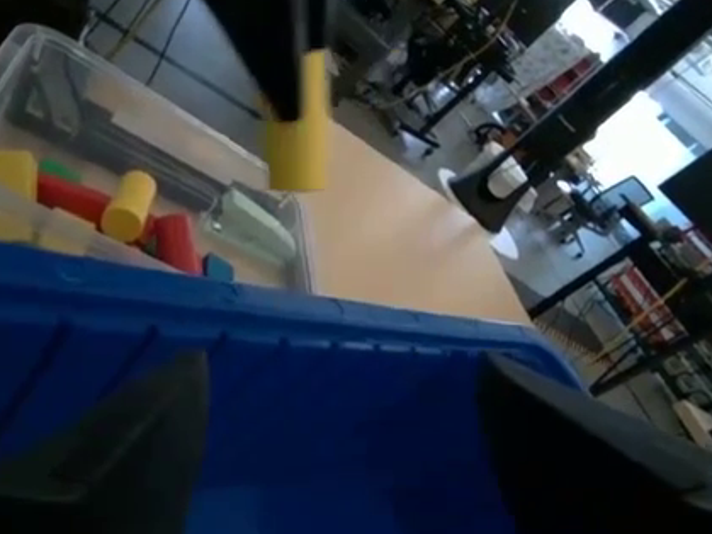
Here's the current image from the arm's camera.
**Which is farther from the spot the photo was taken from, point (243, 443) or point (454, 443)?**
That would be point (454, 443).

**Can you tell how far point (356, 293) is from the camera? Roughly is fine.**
I'd estimate 798 millimeters.

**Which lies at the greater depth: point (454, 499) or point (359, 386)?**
It's point (454, 499).

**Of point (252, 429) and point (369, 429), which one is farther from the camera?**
Point (369, 429) is further away.

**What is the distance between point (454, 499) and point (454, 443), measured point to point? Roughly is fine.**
Just about 48 millimeters.

